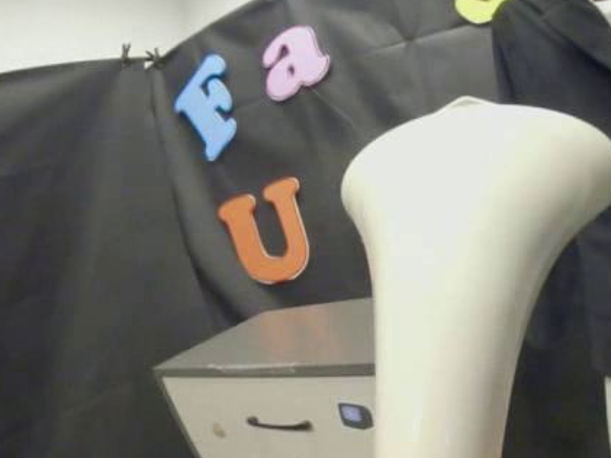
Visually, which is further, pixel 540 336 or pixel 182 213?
pixel 182 213

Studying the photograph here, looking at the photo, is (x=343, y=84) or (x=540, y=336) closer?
(x=540, y=336)

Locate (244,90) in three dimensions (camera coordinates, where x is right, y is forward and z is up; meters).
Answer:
(-0.202, 1.336, 0.475)

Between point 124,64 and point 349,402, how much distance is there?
1.476 meters

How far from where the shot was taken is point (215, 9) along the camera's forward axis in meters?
1.437

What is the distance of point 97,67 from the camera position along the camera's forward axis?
137.4 cm

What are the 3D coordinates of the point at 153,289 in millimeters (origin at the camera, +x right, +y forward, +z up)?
(-480, 1392, -187)

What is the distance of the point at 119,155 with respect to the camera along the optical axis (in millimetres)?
1397

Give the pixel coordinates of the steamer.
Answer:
(459, 373)

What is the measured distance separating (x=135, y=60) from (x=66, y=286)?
2.886 feet

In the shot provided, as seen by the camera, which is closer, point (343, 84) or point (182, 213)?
point (343, 84)

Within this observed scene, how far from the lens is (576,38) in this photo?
1.543 feet

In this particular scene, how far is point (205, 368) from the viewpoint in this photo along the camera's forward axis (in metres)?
0.663

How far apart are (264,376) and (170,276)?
93.2cm

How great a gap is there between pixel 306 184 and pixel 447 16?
620mm

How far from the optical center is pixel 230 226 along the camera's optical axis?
1.467 meters

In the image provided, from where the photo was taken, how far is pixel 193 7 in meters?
1.531

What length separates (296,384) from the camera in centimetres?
56.3
